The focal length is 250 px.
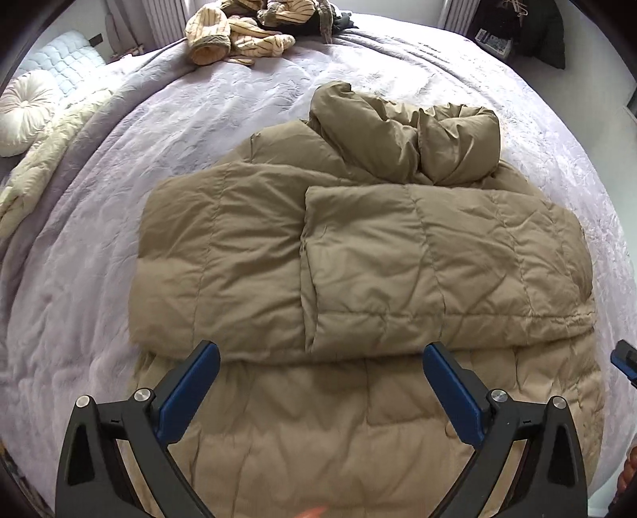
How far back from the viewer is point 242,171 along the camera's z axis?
0.660 ft

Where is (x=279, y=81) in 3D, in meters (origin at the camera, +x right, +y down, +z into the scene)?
(-0.074, -0.349, 0.349)

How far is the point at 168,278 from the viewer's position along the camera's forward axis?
0.180m

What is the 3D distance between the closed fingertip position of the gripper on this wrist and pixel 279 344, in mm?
50

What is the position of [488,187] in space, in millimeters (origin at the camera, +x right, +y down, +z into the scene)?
(198, -100, 229)

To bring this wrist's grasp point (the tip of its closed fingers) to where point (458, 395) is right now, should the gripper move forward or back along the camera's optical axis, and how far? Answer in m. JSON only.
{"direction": "back", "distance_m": 0.058}

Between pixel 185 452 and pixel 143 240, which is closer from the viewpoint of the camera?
pixel 185 452

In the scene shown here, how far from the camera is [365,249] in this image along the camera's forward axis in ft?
0.592

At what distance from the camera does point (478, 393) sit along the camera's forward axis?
66 mm

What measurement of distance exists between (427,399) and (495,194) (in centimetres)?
21.4

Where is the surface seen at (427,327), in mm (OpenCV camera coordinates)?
(76, 38, 160)

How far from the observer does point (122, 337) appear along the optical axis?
193 mm

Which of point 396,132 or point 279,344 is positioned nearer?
point 279,344

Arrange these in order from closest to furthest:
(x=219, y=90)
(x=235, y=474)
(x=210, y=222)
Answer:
(x=235, y=474) → (x=210, y=222) → (x=219, y=90)

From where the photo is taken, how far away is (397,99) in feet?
1.098

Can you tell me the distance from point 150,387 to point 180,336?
64 mm

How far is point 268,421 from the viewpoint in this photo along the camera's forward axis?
0.157 meters

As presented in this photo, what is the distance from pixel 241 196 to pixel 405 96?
1.192ft

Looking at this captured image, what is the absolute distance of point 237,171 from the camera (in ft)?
0.660

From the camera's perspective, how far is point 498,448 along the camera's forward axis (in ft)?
0.133

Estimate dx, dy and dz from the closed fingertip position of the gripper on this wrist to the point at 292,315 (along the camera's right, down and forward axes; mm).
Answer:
(-19, -5, 43)

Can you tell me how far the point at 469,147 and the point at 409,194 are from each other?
0.112 metres

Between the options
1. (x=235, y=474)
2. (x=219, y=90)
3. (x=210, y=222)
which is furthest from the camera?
(x=219, y=90)

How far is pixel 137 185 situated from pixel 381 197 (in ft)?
1.084

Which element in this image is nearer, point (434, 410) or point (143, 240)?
point (434, 410)

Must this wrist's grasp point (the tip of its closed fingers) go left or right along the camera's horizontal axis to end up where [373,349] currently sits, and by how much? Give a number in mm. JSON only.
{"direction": "right", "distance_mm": 38}

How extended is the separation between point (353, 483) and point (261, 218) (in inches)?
8.52
